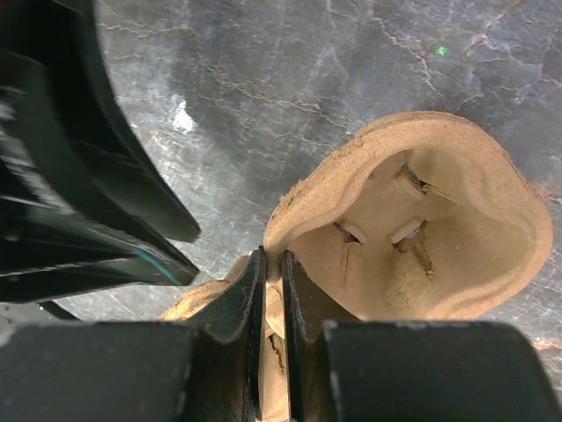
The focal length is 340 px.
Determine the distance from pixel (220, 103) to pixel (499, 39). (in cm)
Roughly 14.4 cm in a straight line.
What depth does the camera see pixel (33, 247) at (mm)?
125 mm, roughly.
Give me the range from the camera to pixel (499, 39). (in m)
The camera is 0.152 m from pixel (499, 39).
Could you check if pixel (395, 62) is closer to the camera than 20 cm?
Yep
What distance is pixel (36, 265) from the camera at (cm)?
Depth: 12.3 cm.
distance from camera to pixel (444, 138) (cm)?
Depth: 12.5 cm.
